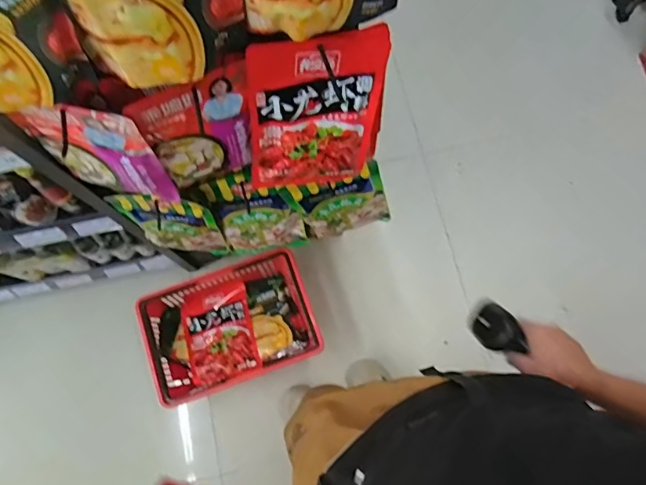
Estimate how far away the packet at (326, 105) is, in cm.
66.5
